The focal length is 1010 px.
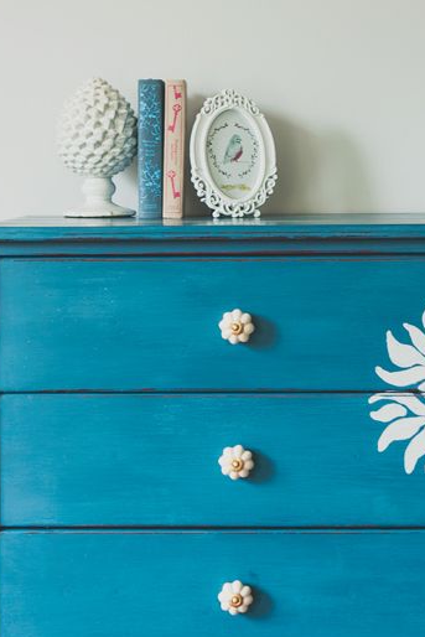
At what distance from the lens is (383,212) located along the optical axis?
190 centimetres

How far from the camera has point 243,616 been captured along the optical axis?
4.97ft

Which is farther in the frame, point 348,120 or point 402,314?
point 348,120

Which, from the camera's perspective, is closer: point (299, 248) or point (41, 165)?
point (299, 248)

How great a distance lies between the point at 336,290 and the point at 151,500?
412 mm

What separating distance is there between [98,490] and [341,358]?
1.34 feet

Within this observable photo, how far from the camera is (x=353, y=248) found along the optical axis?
4.83ft

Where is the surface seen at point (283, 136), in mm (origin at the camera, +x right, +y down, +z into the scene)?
(134, -345, 1899)

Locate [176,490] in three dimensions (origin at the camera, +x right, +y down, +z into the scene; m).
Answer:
(-0.05, 0.25, 1.51)

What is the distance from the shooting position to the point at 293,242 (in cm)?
147

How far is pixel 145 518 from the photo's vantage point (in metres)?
1.52

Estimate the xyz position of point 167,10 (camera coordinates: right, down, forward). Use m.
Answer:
(-0.08, -0.58, 1.88)

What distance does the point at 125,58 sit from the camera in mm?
1892

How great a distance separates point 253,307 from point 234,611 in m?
0.44

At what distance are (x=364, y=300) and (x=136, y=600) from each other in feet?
1.83

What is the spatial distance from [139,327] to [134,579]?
0.37 metres

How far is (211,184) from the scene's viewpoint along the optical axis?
5.68 ft

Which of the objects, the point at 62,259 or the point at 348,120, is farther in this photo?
the point at 348,120

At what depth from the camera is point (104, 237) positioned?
4.82 feet

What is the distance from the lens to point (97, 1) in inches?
74.2

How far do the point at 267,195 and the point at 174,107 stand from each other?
0.22m
